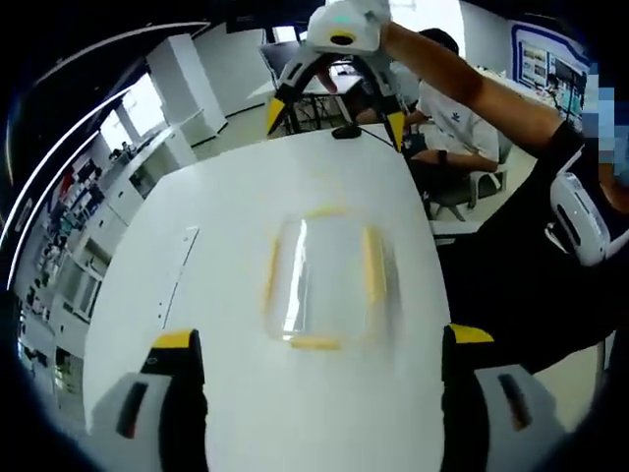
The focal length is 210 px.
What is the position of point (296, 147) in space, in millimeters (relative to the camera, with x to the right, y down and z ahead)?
(-79, -293, 654)

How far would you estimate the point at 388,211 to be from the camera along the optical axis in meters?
0.407

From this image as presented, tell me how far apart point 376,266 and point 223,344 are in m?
0.292

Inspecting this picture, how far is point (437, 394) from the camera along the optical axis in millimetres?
191

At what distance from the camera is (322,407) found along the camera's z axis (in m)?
0.219

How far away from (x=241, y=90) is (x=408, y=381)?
4843 mm

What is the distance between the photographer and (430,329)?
0.255 metres

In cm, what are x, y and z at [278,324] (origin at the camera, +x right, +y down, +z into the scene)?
(-6.8, 14.5, 31.4)

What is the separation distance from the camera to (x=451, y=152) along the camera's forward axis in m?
0.672

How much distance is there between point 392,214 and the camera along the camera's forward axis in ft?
1.314

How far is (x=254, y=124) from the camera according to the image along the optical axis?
3.105m

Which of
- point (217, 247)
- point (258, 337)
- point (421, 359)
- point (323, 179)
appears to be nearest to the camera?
point (421, 359)

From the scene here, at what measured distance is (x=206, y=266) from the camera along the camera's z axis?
41.9cm

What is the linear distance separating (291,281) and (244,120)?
13.563 ft

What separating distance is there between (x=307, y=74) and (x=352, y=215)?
285mm

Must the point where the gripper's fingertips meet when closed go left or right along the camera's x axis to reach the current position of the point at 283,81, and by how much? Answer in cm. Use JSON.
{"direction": "left", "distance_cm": 4.1}

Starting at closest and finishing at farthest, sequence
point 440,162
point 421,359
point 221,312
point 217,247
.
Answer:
point 421,359 → point 221,312 → point 217,247 → point 440,162

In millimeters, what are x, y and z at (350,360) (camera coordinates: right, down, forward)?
(44, 180, 258)

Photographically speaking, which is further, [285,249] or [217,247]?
[217,247]

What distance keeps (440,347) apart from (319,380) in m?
0.184

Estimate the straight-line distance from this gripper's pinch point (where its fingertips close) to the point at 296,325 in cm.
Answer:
20.7

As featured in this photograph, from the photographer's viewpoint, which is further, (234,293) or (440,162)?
(440,162)

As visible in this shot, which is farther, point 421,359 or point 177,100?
point 177,100

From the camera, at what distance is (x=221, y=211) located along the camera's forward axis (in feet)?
1.733

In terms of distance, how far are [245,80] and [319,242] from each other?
4.497 m

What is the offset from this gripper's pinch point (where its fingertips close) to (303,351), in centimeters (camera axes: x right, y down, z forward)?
(-2.3, 12.6, 15.5)

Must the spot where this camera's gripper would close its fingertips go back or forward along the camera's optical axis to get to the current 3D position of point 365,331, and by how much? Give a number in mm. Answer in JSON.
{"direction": "forward", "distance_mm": 156}
